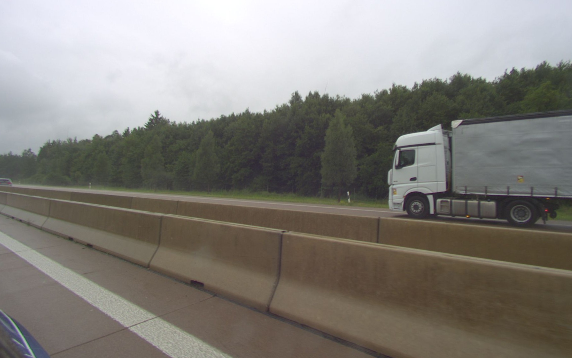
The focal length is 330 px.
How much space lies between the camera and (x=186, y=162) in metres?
72.0

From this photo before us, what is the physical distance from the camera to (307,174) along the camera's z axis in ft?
167

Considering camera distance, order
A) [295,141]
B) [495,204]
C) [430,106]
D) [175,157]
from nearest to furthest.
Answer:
[495,204] → [430,106] → [295,141] → [175,157]

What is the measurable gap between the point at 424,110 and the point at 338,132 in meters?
15.6

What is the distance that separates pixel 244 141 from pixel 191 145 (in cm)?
1841

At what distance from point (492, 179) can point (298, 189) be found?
134 ft

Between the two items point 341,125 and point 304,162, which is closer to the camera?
point 341,125

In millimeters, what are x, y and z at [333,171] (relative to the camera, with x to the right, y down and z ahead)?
(5244, -813, 36488)

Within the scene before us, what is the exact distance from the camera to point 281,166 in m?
55.7

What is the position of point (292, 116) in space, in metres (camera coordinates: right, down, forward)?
(1.07, -10.65, 57.52)

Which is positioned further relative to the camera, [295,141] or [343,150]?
[295,141]

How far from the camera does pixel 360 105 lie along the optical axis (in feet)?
183

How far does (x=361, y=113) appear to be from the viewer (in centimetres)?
5131

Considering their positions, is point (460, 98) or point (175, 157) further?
point (175, 157)

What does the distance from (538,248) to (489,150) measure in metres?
10.1

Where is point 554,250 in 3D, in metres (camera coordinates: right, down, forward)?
(3.12, 0.80, 3.89)

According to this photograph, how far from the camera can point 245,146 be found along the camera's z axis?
207 feet

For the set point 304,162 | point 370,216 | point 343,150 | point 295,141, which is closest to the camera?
point 370,216

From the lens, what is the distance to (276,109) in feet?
220

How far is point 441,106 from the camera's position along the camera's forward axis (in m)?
44.1

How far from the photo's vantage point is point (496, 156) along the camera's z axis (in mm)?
12559

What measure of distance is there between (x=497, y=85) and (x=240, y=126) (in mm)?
65062

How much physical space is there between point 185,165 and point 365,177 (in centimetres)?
4394
